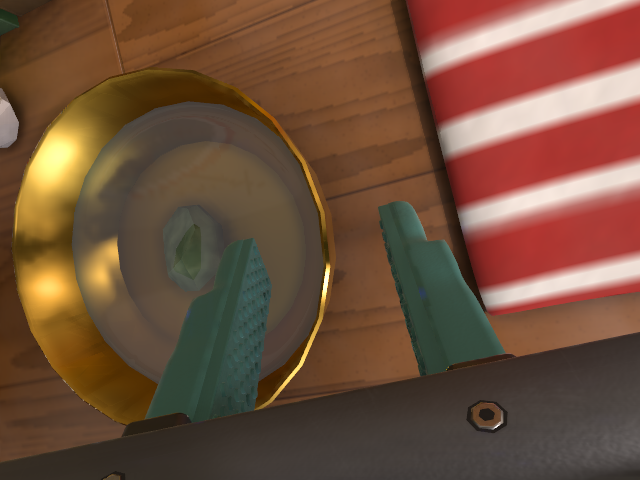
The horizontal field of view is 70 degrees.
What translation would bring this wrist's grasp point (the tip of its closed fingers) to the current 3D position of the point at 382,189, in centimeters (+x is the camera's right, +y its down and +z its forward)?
(2.7, -2.5, 5.5)

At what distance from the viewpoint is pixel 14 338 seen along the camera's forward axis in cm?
27.8

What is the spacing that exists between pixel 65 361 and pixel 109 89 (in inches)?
4.82

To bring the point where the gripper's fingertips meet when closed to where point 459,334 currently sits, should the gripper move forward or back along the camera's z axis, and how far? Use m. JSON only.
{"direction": "back", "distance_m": 0.066}

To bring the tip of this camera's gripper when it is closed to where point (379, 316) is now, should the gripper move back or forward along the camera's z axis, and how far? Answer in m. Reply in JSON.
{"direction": "forward", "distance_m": 0.059}

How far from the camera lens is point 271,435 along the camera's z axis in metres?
0.062

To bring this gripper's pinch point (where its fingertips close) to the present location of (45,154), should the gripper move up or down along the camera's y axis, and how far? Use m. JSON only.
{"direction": "up", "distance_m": 0.040}

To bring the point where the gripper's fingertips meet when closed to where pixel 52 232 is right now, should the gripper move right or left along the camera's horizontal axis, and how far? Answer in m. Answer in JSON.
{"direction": "left", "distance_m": 0.130}

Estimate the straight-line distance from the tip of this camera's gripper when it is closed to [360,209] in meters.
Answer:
0.063

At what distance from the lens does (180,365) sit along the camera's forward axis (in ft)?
0.330

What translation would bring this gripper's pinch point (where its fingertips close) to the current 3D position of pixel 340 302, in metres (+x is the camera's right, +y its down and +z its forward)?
(0.009, 0.027, 0.064)

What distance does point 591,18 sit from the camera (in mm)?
172

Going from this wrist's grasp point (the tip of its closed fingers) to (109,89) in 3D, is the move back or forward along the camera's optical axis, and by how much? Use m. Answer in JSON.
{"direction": "forward", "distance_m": 0.038}

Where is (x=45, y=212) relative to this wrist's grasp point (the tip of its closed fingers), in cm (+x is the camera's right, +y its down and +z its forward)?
(-13.0, -1.5, 6.4)

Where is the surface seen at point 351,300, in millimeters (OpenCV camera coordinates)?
(15, 28, 215)

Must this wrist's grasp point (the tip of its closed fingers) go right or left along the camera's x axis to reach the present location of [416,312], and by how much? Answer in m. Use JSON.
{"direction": "right", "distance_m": 0.019}

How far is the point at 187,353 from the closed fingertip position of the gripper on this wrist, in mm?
62

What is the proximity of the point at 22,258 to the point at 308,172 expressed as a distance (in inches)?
5.63

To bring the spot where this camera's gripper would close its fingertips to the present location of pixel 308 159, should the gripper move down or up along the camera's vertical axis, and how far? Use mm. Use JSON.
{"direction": "up", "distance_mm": 40}

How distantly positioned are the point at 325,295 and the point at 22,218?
5.74 inches
